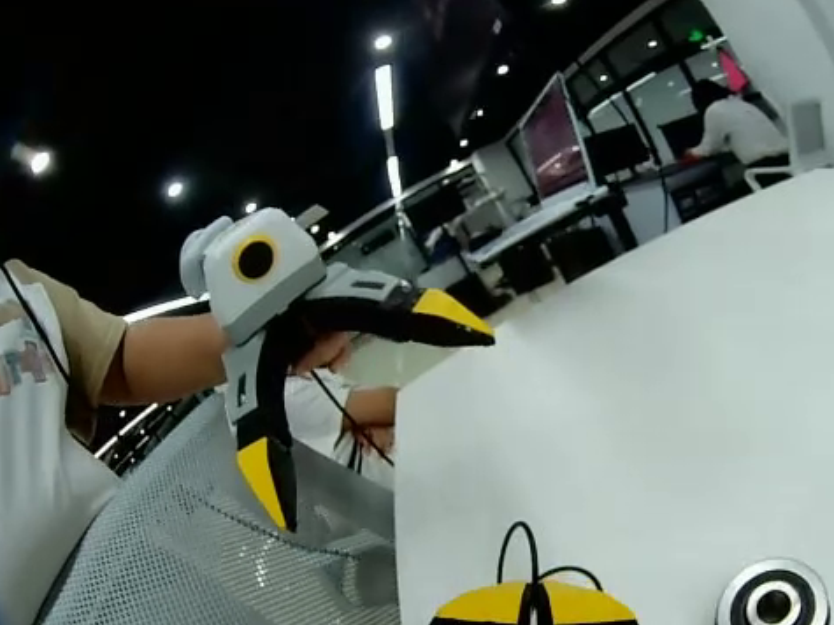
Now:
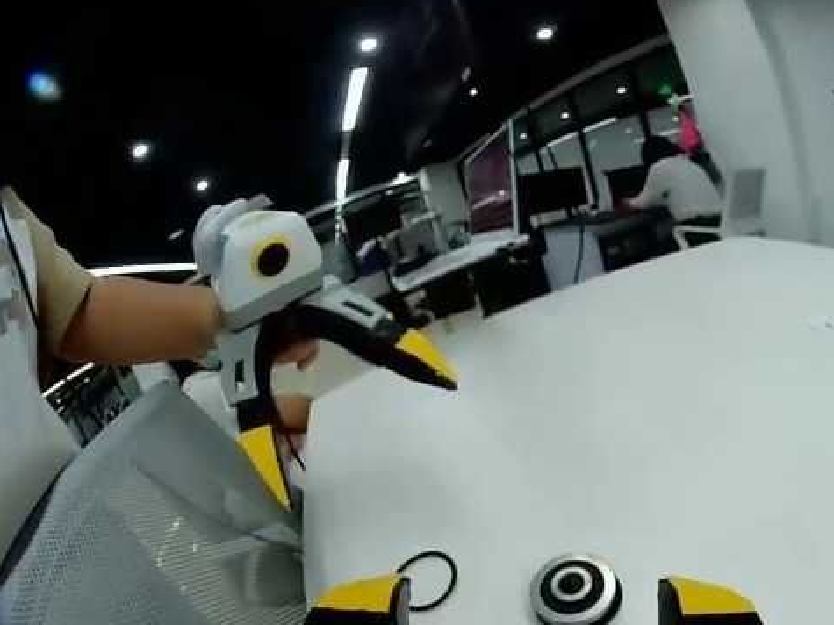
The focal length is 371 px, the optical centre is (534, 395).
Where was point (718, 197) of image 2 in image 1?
[781, 134]
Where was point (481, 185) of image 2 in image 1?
[542, 147]
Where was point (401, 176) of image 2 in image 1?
[454, 163]
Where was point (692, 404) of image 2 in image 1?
out of view
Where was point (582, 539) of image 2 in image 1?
[761, 534]
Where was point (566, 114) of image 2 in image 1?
[604, 77]
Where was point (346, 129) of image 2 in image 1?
[386, 127]
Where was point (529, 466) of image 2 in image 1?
[673, 440]
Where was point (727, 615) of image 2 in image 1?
on the gripper
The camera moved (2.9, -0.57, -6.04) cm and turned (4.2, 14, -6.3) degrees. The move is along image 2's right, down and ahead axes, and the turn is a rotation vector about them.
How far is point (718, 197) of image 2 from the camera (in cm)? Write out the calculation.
Match in image 1: (781, 134)
Lens distortion: too large to triangulate
Depth by eye: about 167.6 cm
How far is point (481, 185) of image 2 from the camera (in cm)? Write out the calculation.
Match in image 1: (542, 147)
Lens distortion: too large to triangulate
Depth by eye: about 74.1 cm
